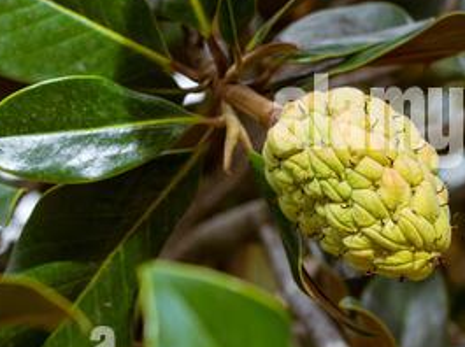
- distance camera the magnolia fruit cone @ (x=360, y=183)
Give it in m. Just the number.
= 0.640
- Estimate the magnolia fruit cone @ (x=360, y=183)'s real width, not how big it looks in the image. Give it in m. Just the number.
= 0.056
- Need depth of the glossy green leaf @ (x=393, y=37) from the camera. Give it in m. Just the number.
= 0.714
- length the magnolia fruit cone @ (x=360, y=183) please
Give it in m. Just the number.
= 0.079
